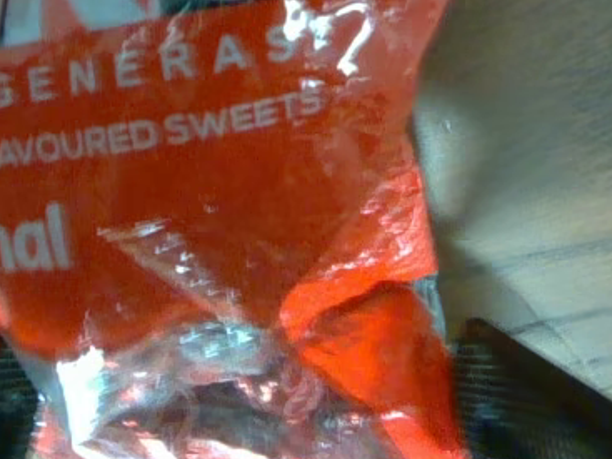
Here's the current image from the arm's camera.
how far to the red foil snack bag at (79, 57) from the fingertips roughly 5.9 centimeters
